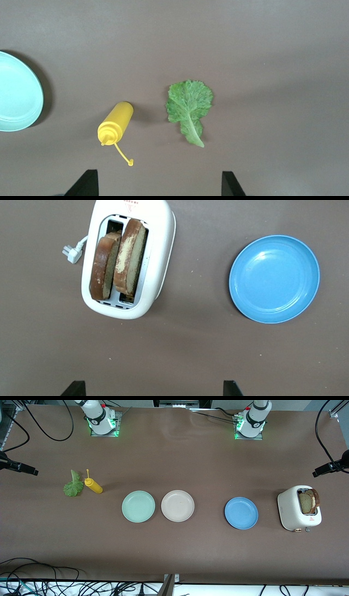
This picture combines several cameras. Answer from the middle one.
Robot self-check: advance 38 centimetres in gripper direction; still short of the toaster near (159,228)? No
